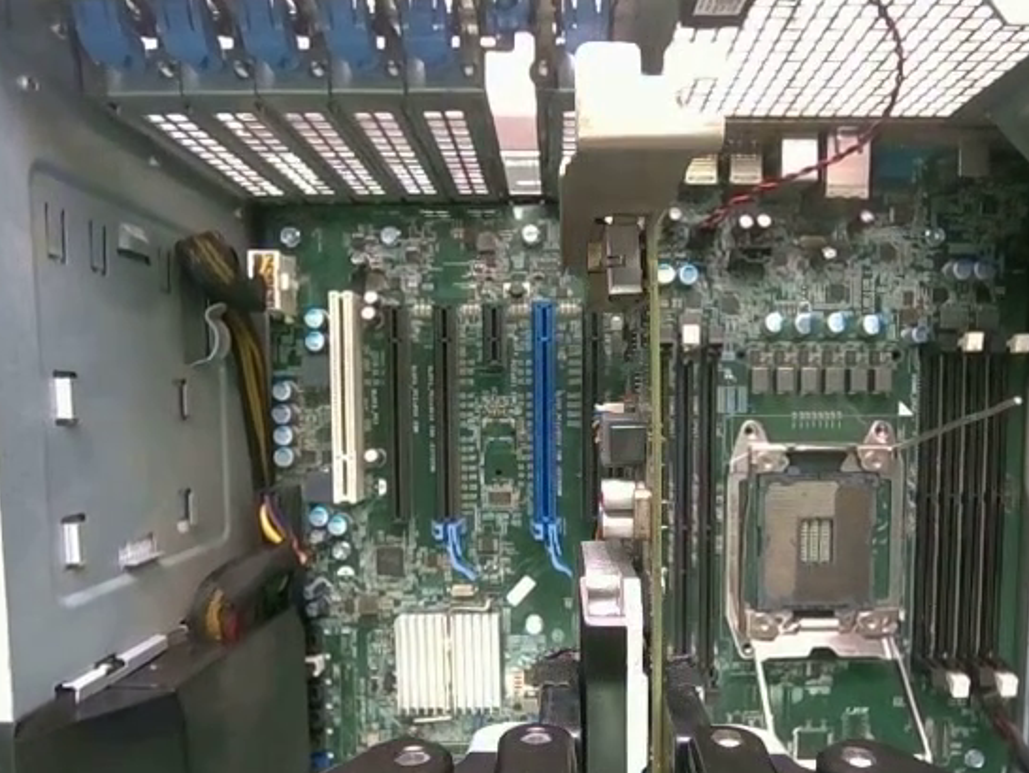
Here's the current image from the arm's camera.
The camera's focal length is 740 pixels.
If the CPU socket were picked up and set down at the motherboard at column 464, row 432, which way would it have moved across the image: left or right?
left
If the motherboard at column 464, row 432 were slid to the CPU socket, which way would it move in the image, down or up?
down
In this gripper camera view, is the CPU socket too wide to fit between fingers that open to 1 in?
Yes.
